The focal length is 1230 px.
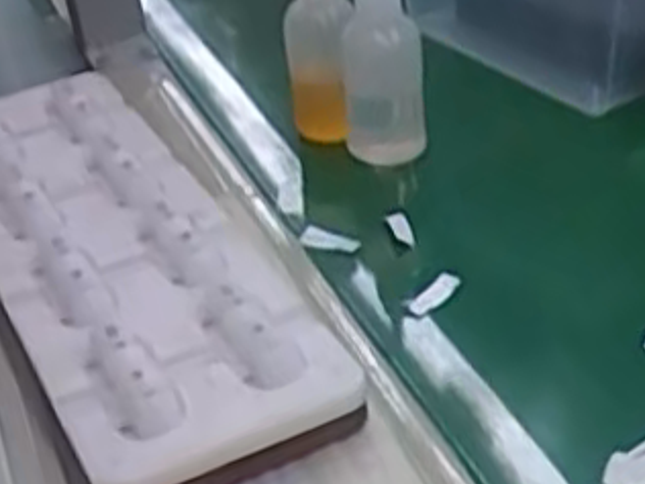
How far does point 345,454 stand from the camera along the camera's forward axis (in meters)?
0.424

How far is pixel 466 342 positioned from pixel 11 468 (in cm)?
31.6

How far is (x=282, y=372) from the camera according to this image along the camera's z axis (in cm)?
43.2

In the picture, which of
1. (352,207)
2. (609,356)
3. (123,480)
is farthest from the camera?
(609,356)

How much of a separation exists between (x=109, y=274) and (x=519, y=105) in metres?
0.234

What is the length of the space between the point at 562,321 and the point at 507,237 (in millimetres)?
73

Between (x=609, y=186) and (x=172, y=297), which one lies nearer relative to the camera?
(x=172, y=297)

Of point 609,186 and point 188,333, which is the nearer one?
point 188,333

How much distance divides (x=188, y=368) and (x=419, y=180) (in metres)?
0.216

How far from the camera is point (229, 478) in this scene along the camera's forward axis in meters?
0.414

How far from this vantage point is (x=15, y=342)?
0.481m

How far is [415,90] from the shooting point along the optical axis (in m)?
0.597

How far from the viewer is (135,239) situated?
523mm

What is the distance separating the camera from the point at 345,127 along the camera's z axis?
62.6cm

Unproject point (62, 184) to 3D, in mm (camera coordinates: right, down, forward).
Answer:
(-125, -28, 592)

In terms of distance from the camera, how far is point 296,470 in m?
0.420

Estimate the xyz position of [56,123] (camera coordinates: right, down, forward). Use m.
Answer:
(-0.135, -0.060, 0.624)

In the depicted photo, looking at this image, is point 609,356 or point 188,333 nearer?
point 188,333

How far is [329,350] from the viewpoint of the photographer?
1.441 ft

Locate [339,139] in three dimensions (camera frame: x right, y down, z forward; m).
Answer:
(0.009, -0.053, 0.642)

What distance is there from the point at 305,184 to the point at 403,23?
0.354ft

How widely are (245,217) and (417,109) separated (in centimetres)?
10.5

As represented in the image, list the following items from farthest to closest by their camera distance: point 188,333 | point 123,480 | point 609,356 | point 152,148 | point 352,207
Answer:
point 609,356 > point 352,207 > point 152,148 > point 188,333 > point 123,480
